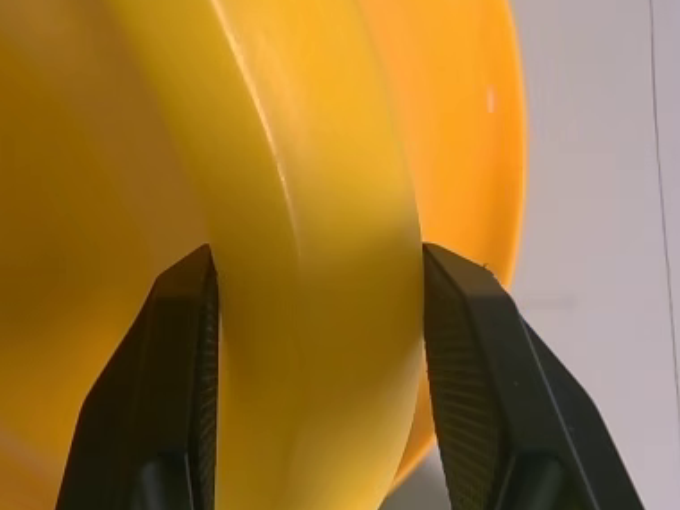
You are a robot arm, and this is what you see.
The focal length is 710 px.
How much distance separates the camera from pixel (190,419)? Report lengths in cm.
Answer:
7.9cm
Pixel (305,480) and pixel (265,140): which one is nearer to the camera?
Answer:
pixel (265,140)
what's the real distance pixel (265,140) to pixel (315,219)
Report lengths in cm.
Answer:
1.4cm
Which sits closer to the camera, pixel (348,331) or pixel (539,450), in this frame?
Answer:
pixel (539,450)
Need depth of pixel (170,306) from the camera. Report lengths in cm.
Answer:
9.8cm
